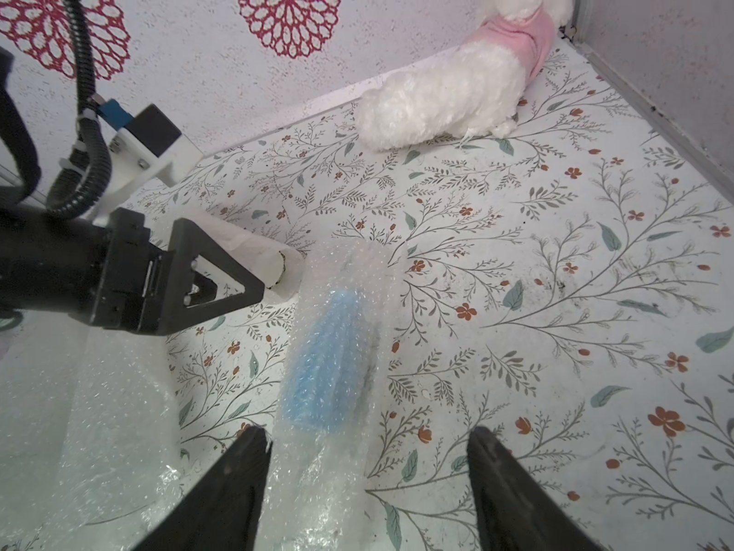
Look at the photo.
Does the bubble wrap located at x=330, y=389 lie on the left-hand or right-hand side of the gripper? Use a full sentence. In this image, the bubble wrap located at x=330, y=389 sits on the gripper's left.
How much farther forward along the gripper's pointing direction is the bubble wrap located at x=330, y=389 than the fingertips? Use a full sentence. Looking down the gripper's axis, the fingertips are behind the bubble wrap located at x=330, y=389 by 14.3 cm.
